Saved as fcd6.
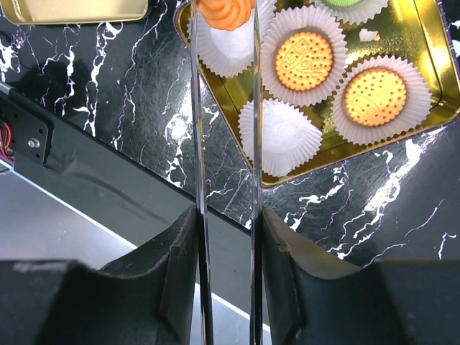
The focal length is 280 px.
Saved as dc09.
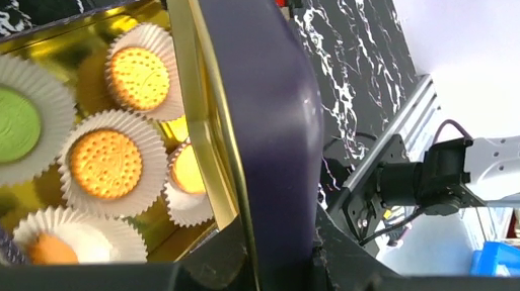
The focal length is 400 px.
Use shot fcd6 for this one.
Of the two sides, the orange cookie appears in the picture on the right.
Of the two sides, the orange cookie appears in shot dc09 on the left.
